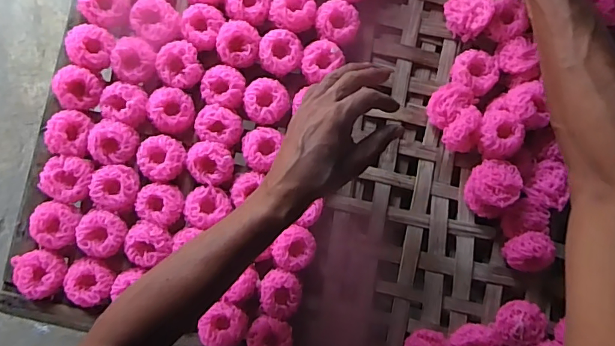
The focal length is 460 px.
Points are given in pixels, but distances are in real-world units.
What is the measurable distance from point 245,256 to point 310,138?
124 millimetres

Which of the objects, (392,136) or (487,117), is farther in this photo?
(487,117)

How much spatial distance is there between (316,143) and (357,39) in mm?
211

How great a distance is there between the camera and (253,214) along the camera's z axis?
1.358 ft

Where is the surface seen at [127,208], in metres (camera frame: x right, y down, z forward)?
(-0.206, 0.041, 0.529)

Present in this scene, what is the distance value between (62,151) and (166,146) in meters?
0.115

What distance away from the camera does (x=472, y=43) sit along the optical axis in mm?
556

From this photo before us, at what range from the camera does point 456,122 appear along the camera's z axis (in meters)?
0.518

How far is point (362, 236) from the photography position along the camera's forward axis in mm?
542

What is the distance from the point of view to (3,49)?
1462mm

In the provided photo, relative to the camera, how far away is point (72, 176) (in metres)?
0.523

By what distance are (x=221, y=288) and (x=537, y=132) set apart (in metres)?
0.393

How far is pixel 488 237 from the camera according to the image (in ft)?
1.750

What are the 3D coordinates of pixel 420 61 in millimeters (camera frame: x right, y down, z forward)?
(137, -136, 565)

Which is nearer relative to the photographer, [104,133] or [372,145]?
[372,145]

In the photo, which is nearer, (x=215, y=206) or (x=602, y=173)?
(x=602, y=173)

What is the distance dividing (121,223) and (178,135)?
0.118 meters

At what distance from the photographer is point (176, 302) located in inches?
15.81

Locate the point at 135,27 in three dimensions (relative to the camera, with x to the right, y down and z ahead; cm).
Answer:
(-20.1, -17.0, 54.1)

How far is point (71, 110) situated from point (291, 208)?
29.7cm

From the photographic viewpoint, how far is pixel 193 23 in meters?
0.542
